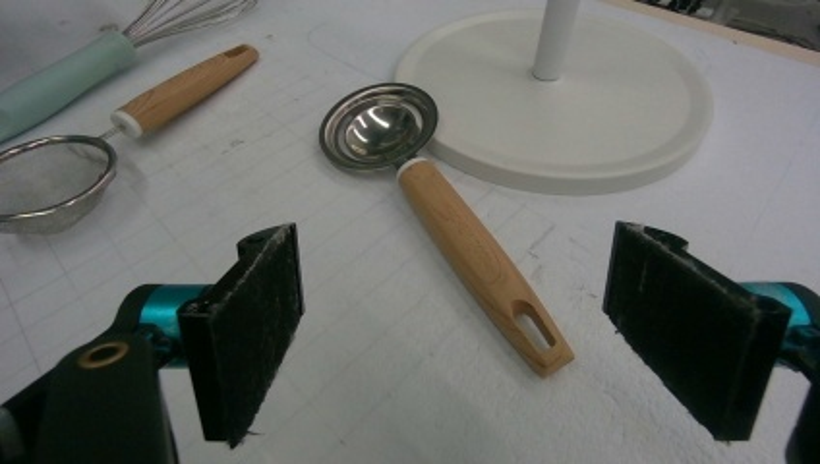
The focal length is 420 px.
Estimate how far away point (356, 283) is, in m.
0.20
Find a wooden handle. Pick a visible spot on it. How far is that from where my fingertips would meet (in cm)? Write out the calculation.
Where the fingertips would meet: at (443, 255), depth ~ 11.2 cm
Wooden handle: at (494, 281), depth ~ 17.8 cm
Ahead = object depth - fingertip depth = 17.8 - 11.2 = 6.6 cm
Right of the fingertips ~ 2.6 cm
Down from the fingertips ~ 1.5 cm
Distance = sqrt(ahead**2 + right**2 + down**2) = sqrt(6.6**2 + 2.6**2 + 1.5**2) = 7.3 cm
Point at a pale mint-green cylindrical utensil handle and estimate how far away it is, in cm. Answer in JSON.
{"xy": [47, 91], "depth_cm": 28.2}
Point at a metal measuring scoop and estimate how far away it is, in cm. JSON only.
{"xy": [380, 122], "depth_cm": 25.7}
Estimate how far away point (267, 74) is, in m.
0.32
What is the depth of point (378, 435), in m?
0.15
